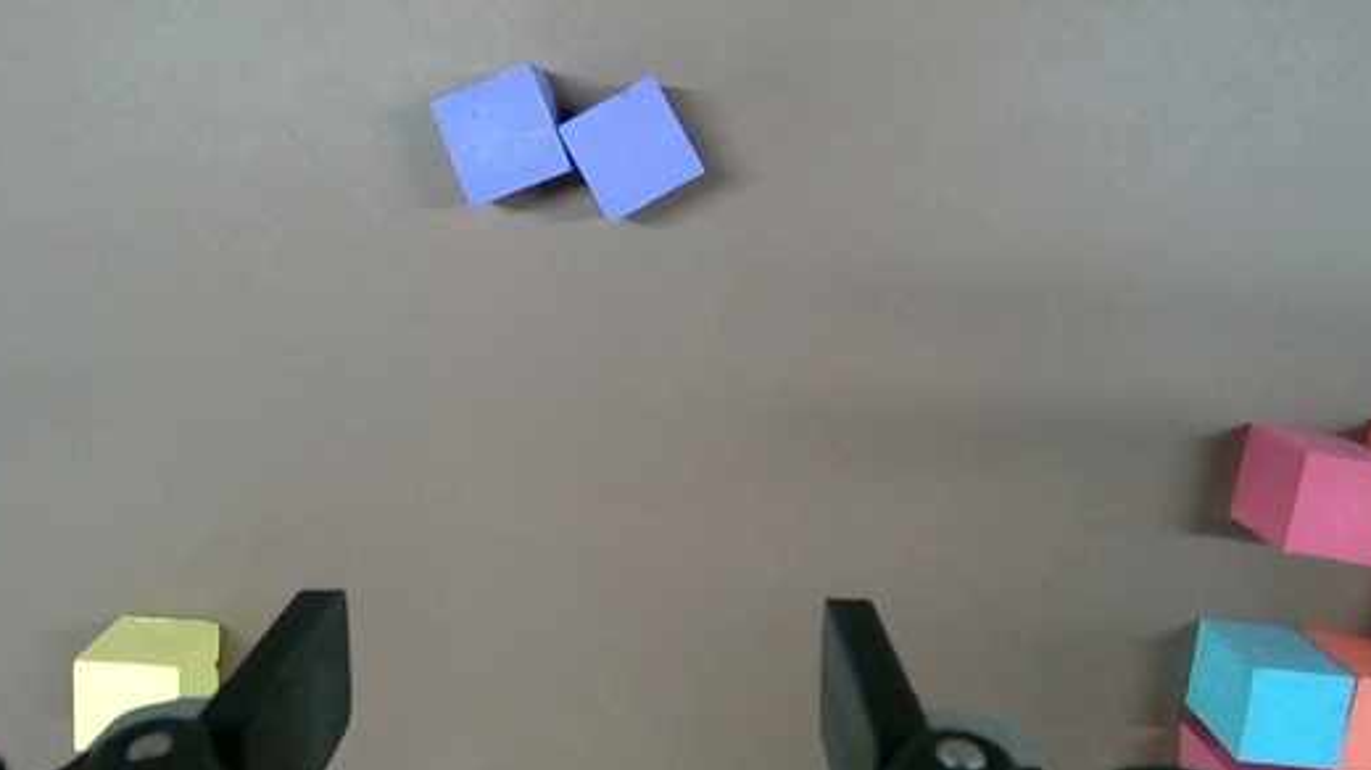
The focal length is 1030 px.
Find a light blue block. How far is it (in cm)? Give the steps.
Location: (1269, 694)
Opposite edges: (1257, 764), (1281, 626)
Apparent size = √((1281 − 1257)² + (764 − 626)²) = 140 px
True size ≈ 8.6 cm
Depth = focal length × true size ÷ apparent size = 1030 × 8.6 ÷ 140 = 63.3 cm
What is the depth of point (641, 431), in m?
0.633
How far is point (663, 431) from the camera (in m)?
0.632
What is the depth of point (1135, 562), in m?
0.640
